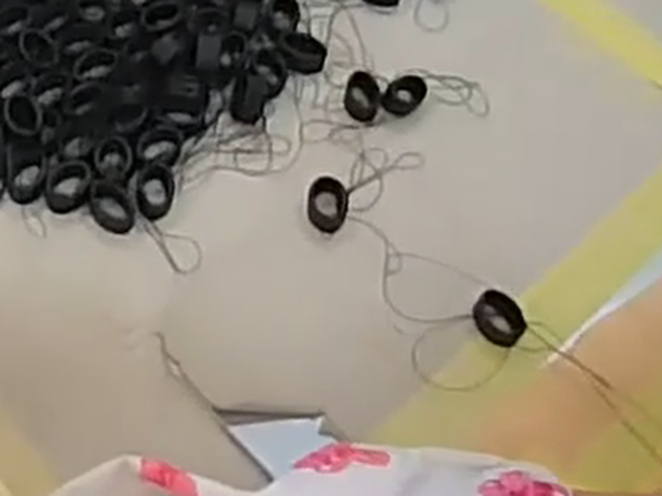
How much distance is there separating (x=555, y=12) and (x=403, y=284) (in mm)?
164

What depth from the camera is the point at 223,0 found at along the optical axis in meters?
0.485

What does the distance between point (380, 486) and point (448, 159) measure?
0.178 meters

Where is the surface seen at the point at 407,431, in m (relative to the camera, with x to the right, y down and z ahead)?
(0.026, 0.064, 0.402)

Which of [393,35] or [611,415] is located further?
[393,35]

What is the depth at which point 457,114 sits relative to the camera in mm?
475

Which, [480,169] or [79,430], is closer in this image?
[79,430]

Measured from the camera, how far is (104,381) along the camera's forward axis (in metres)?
0.399

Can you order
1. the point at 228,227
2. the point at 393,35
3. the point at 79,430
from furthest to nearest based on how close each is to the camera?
the point at 393,35
the point at 228,227
the point at 79,430

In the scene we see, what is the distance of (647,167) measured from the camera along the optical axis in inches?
18.77

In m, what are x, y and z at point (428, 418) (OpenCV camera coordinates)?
(0.034, 0.060, 0.405)

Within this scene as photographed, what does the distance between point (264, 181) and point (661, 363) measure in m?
0.163

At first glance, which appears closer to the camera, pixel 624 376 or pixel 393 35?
pixel 624 376

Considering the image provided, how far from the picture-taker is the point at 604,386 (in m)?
0.420

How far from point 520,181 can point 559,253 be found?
0.121 feet

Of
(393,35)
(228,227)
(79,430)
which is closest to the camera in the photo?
(79,430)

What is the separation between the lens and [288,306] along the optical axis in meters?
0.422

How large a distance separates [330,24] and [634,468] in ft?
0.733

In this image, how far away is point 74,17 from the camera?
46.5 cm

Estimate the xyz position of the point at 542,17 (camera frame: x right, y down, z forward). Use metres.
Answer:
(0.095, -0.104, 0.514)

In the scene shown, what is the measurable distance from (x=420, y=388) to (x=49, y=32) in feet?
0.686

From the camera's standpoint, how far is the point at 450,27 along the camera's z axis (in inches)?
19.87

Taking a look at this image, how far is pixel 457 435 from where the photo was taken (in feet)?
1.320
